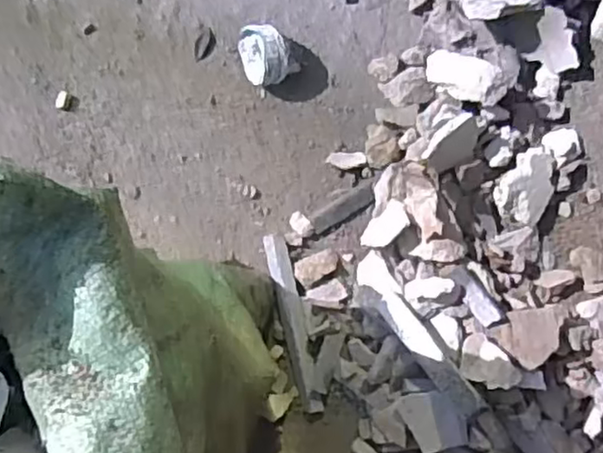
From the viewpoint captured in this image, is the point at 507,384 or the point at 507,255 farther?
the point at 507,255

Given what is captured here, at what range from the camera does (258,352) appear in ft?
1.741

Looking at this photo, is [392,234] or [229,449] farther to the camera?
[392,234]

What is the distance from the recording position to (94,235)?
28.0 cm

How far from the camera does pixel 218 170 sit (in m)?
0.622

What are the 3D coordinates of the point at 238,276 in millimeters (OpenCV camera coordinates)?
(-54, 43, 573)

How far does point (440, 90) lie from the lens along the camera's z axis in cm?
57.5

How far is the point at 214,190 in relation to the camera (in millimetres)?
623

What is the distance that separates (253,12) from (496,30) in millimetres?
220

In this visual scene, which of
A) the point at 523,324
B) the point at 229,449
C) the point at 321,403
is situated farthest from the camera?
the point at 321,403

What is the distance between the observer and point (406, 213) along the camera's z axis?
545 millimetres

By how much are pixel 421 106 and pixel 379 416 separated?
10.58 inches

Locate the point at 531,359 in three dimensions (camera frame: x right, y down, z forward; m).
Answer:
(0.180, 0.104, 0.520)

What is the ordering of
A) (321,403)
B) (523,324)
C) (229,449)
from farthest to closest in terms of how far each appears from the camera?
(321,403) → (523,324) → (229,449)

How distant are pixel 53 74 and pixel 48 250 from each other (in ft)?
1.384

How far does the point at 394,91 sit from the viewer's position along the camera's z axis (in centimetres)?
59.8

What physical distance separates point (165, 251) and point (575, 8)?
41.8cm

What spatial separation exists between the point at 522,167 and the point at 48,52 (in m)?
0.456

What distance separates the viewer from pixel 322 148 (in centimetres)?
61.0

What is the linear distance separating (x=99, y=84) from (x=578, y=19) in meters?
0.436

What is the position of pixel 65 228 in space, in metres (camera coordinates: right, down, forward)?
(-0.099, 0.001, 0.281)

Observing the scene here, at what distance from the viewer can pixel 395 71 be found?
59.9 cm

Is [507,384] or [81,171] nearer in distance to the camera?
[507,384]
